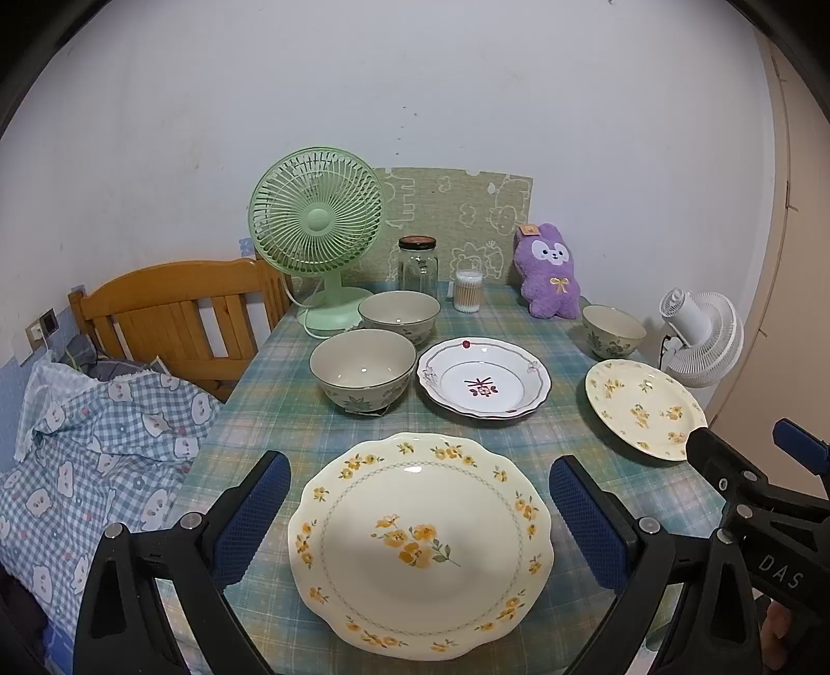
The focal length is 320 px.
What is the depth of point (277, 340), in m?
0.530
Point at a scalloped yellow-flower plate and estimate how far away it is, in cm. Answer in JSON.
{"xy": [419, 542], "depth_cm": 24.1}
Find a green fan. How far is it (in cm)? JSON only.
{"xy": [315, 214], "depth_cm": 40.4}
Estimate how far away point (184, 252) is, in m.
0.628
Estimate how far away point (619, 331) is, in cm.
49.7
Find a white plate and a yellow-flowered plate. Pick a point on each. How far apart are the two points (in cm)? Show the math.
White plate: pixel (485, 378), depth ≈ 43.7 cm
Yellow-flowered plate: pixel (638, 402), depth ≈ 38.3 cm
Offset in the image plane ≈ 23.0 cm
Depth offset = 43.7 - 38.3 = 5.4 cm
Distance = sqrt(offset in the image plane^2 + depth offset^2) = sqrt(23.0^2 + 5.4^2) = 23.6 cm
